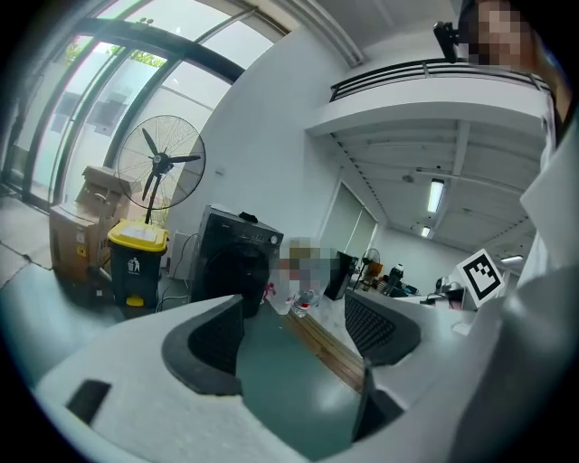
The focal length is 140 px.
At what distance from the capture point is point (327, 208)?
8.720ft

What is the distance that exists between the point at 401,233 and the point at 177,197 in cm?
704.6

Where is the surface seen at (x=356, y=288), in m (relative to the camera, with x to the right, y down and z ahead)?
(2.031, 1.923, 3.968)

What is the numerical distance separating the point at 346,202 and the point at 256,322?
320.8cm

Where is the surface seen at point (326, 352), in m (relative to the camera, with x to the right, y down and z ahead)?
(0.323, 1.231, 1.072)

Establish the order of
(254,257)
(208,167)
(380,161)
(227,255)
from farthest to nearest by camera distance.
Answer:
(380,161) > (208,167) > (254,257) > (227,255)

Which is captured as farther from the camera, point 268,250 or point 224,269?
point 268,250

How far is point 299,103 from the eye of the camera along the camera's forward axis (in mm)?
1647

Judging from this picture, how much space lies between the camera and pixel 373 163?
2.332 metres

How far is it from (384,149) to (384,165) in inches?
18.83

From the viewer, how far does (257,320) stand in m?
1.130

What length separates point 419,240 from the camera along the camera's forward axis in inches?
179.19

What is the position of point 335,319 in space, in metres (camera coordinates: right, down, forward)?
(0.708, 1.550, 2.036)

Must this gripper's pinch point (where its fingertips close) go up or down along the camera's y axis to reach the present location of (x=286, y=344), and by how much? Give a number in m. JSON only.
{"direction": "down", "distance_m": 0.930}

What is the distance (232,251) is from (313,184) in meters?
1.832

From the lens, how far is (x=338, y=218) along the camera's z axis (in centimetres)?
324.7

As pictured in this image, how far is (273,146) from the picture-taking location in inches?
65.03

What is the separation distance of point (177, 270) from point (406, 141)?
130.40 inches

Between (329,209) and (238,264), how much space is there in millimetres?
2163

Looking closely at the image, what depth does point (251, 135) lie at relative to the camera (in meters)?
1.440

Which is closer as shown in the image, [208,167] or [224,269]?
[224,269]

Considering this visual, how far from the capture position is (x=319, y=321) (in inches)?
71.96

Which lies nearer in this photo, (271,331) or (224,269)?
(224,269)

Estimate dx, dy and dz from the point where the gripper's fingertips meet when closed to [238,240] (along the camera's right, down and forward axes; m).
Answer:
(-0.384, 0.019, 0.777)

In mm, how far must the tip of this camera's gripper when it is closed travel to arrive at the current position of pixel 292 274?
1533

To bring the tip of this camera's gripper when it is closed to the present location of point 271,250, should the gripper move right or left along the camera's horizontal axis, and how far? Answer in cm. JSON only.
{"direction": "left", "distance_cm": 18.5}

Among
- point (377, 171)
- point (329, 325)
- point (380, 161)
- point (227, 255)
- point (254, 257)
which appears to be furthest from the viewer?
point (377, 171)
